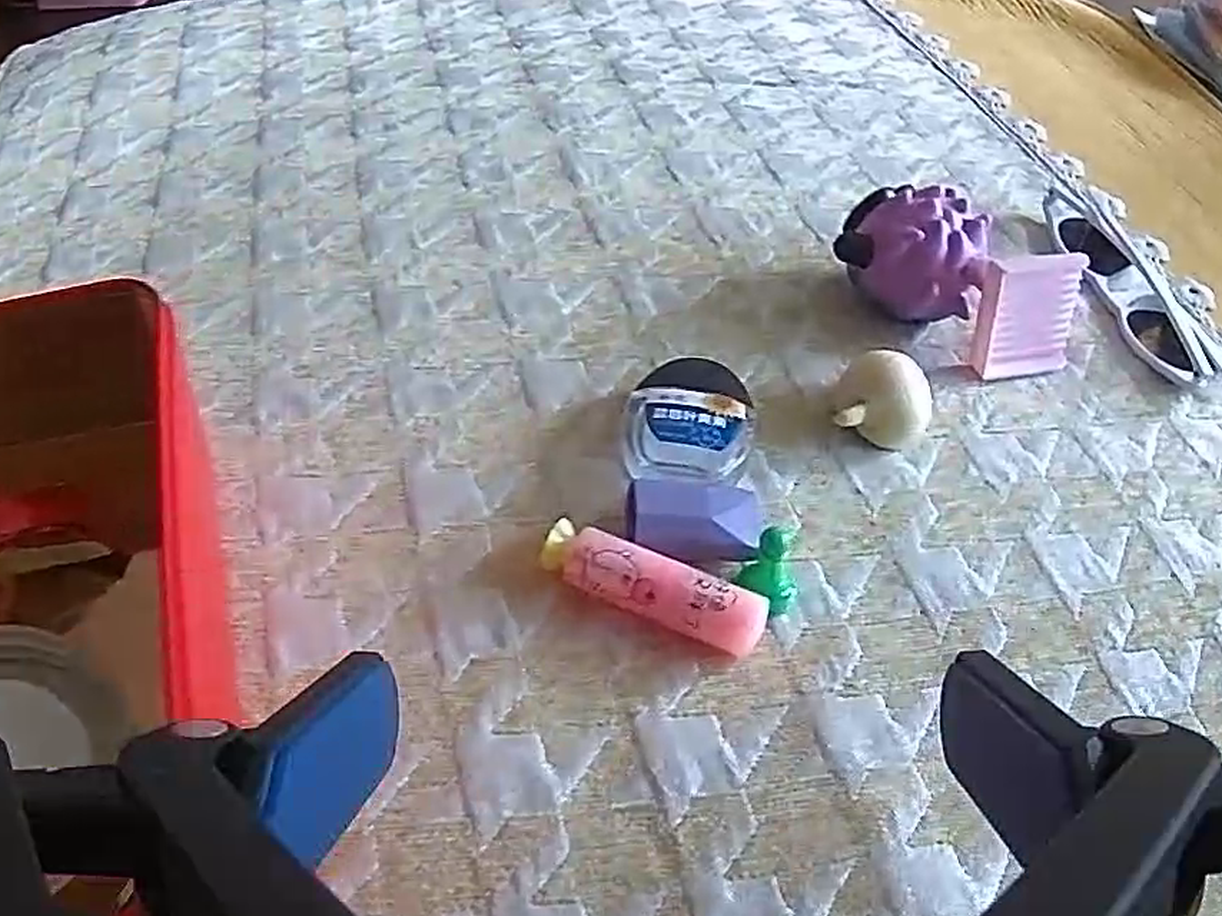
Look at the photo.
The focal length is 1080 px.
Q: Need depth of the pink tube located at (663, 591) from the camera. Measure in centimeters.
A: roughly 26.8 centimeters
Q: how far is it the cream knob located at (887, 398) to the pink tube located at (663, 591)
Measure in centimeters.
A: roughly 10.1 centimeters
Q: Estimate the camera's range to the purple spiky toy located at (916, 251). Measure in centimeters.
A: roughly 35.4 centimeters
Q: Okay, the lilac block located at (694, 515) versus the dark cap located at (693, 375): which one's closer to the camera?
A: the lilac block
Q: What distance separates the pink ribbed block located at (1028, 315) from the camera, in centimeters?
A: roughly 35.5 centimeters
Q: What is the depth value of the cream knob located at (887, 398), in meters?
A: roughly 0.324 meters
